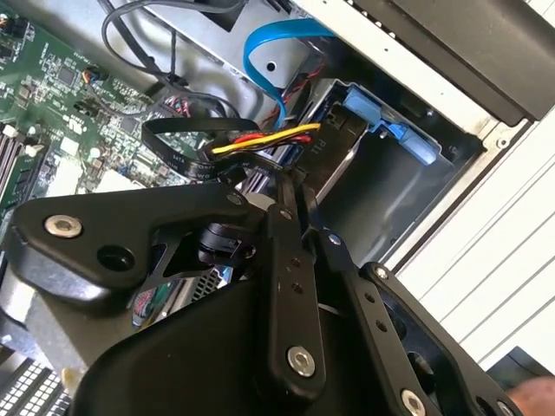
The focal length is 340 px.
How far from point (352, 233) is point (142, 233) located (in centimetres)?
16.1

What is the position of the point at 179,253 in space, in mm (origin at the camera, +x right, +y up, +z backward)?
(-29, -14, -103)

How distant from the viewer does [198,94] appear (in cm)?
27.5

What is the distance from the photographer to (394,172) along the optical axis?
213mm

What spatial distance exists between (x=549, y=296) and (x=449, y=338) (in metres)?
0.376

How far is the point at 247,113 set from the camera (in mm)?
294

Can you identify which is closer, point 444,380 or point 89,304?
point 89,304

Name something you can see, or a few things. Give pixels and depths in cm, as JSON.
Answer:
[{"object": "green motherboard", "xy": [69, 94], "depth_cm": 28.1}, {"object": "disk", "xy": [335, 143], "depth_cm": 15.9}]

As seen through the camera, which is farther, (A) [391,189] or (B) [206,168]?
(A) [391,189]

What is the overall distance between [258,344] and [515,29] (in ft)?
0.465

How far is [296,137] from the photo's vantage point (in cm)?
15.3

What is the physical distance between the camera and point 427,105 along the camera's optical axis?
0.473 ft

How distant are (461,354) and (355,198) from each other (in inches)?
6.22

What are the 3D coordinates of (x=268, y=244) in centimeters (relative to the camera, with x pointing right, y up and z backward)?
(-0.2, -1.0, -9.7)

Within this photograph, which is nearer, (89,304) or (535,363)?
(89,304)

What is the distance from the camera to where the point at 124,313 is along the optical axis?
70mm

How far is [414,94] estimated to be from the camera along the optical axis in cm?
14.2

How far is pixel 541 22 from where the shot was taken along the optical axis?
128mm
